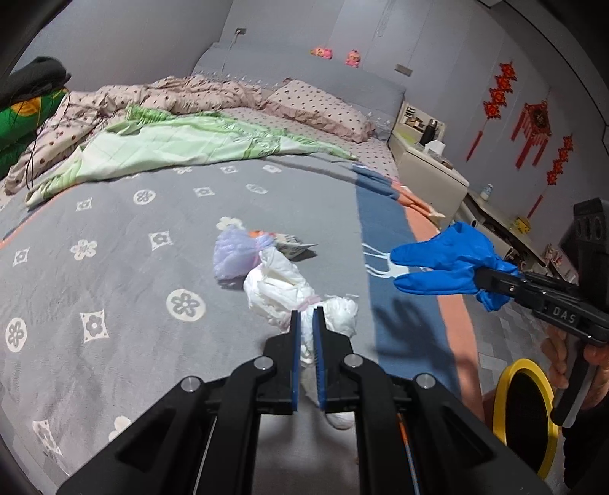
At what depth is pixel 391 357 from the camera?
0.246m

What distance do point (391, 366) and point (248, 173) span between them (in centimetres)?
48.6

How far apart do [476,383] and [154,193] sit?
2.059ft

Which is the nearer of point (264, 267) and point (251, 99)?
point (264, 267)

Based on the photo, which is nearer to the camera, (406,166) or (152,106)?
(152,106)

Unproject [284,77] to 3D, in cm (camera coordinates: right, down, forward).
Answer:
(-17.1, -155.9, 154.8)

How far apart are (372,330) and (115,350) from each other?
291mm

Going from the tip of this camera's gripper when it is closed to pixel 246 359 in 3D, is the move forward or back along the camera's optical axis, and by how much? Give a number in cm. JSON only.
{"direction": "forward", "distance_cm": 7.4}

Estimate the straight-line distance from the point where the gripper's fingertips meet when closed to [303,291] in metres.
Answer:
0.017

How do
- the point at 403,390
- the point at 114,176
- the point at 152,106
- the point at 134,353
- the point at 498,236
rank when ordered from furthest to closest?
the point at 498,236 > the point at 152,106 > the point at 114,176 > the point at 134,353 > the point at 403,390

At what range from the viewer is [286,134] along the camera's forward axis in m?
1.023

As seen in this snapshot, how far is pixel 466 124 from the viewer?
162.7 cm

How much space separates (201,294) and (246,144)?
53.1 centimetres

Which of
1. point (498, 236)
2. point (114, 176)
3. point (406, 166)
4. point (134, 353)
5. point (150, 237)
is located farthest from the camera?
point (498, 236)

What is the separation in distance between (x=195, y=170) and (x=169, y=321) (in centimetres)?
38.9

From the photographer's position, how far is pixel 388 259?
0.390m

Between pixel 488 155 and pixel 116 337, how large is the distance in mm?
2912

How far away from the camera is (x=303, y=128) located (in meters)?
1.294

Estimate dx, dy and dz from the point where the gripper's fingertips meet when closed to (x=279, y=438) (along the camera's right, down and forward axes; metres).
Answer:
(-0.021, 0.116, 0.023)

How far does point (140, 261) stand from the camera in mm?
250

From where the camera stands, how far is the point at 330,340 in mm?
94

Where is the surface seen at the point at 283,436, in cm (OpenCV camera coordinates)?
(-1.8, 15.0, 15.6)

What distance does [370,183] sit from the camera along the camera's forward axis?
0.627 meters

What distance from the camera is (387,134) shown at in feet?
5.416

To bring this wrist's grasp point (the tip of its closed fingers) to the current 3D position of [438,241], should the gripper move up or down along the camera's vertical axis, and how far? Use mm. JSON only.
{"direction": "up", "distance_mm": 52}

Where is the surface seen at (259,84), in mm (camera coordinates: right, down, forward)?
(-391, -1505, 1570)

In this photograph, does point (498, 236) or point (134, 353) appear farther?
point (498, 236)
